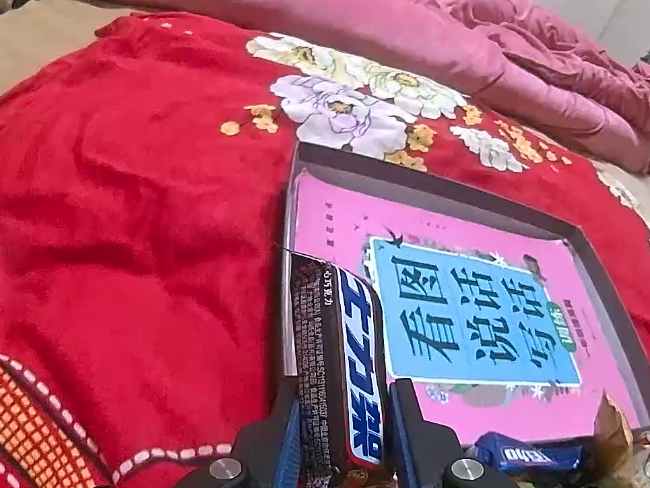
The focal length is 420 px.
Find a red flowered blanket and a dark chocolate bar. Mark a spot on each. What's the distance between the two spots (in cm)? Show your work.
Red flowered blanket: at (50, 318), depth ≈ 17.0 cm
Dark chocolate bar: at (335, 305), depth ≈ 11.5 cm
Offset across the image ≈ 14.8 cm
Depth offset = 17.0 − 11.5 = 5.5 cm
Total distance = √(offset across the image² + depth offset²) = √(14.8² + 5.5²) = 15.8 cm
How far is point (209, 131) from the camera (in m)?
0.320
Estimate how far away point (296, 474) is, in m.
0.091
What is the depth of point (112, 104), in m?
0.295
